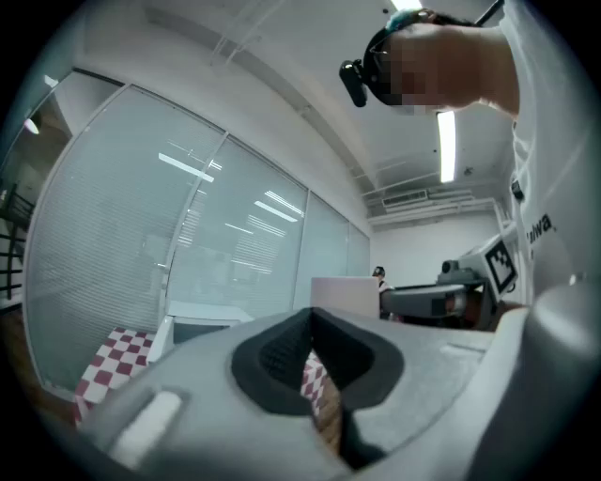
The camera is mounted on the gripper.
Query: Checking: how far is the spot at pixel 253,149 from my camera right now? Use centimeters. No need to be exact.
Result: Around 134 cm.
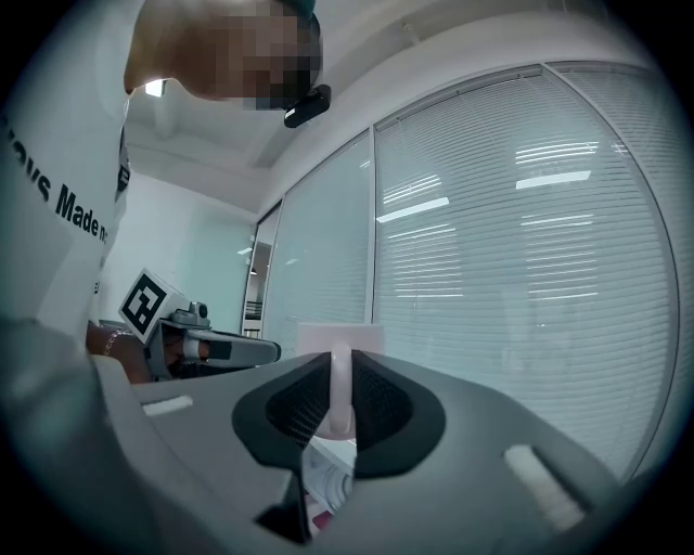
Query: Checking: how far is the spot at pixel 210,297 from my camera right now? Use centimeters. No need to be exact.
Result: Around 203 cm.
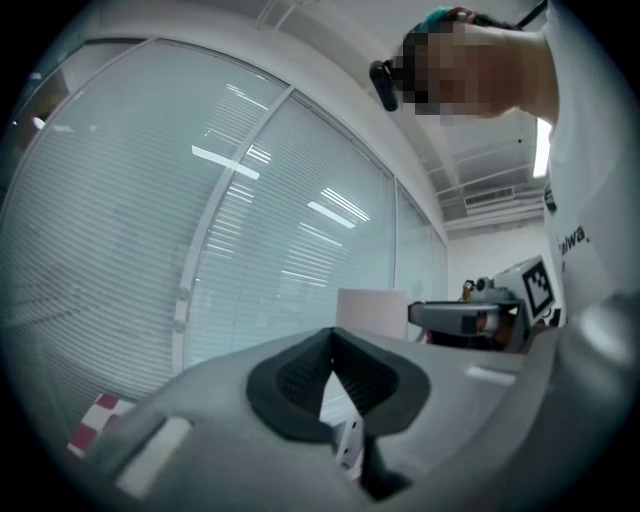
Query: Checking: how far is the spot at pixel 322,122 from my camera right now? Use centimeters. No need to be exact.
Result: Around 86 cm.
